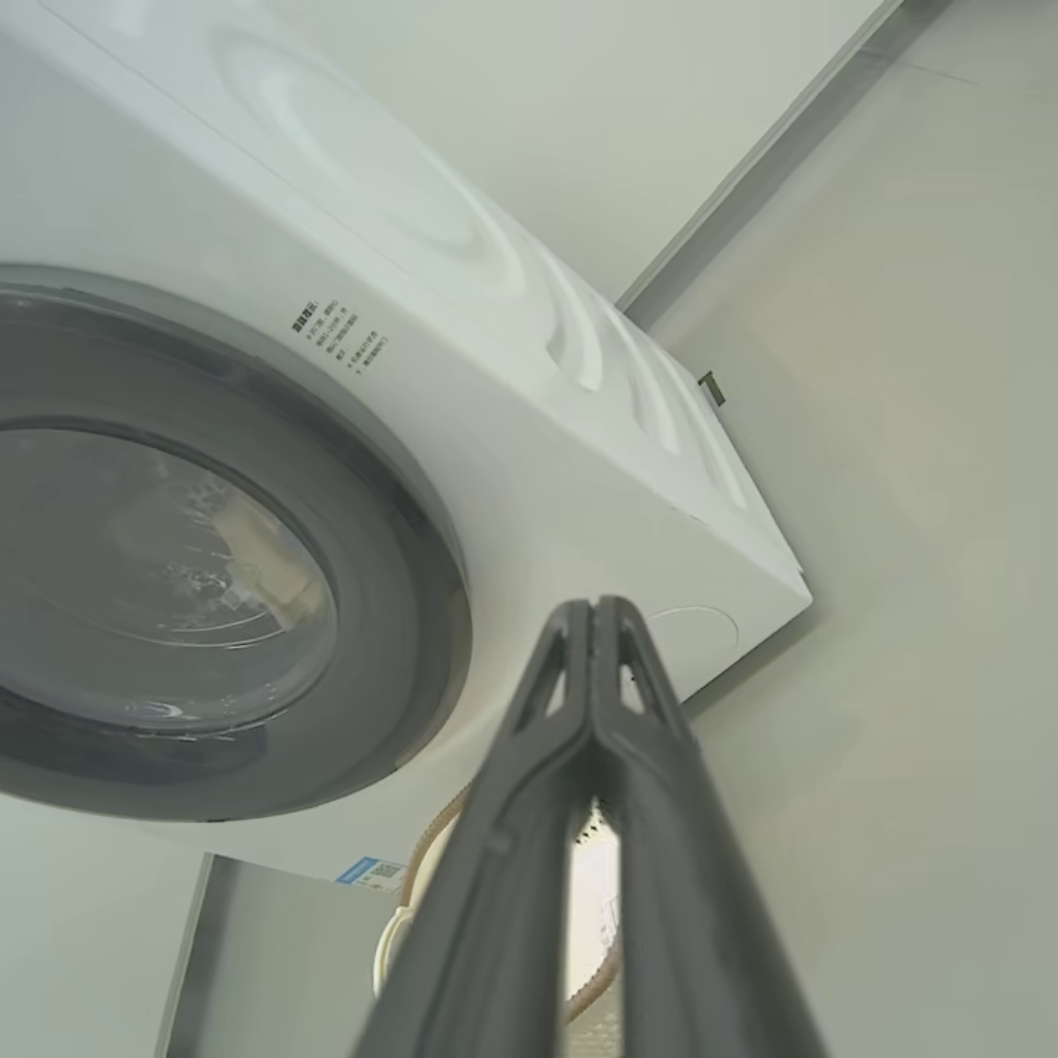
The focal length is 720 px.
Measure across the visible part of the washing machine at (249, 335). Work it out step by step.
Actual size ≈ 63.4 cm
Edge pixels: (131, 819), (318, 54)
Apparent size = √((318 − 131)² + (819 − 54)²) = 788 px
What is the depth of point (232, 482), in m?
0.434
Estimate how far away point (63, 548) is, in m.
0.506
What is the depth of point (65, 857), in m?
1.198
